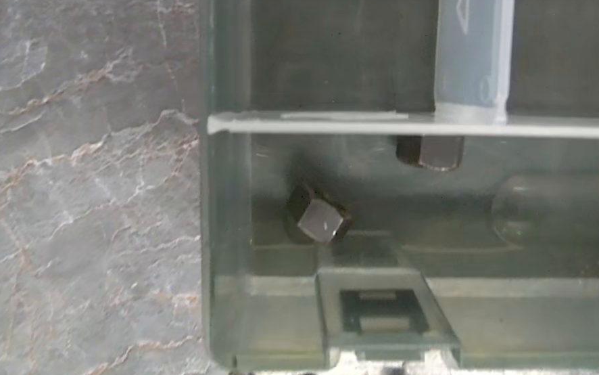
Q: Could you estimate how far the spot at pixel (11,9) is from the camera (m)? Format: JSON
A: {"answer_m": 0.155}
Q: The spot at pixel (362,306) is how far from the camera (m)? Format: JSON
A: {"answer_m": 0.149}
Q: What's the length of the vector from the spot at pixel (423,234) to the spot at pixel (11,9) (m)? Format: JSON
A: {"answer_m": 0.165}
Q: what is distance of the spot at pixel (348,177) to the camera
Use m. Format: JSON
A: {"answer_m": 0.162}
